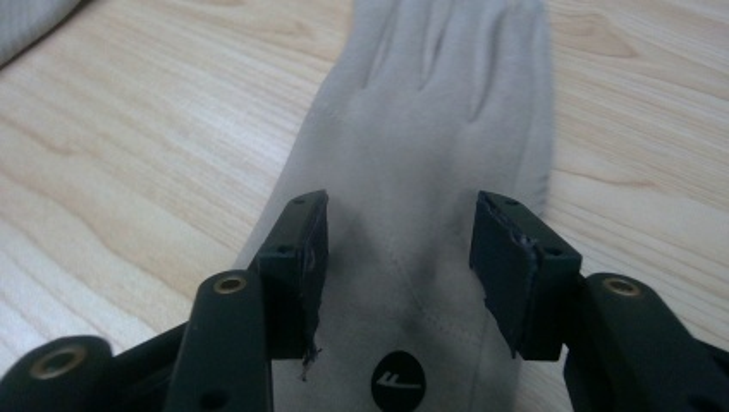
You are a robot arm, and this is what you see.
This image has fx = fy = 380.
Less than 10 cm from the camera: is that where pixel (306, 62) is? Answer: nope
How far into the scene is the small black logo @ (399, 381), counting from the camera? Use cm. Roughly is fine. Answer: 9 cm
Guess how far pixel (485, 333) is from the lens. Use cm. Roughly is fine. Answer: 9 cm
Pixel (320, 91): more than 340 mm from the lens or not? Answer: nope
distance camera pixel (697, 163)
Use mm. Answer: 139 mm
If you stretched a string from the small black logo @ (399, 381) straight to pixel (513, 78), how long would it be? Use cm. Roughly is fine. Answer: 11 cm
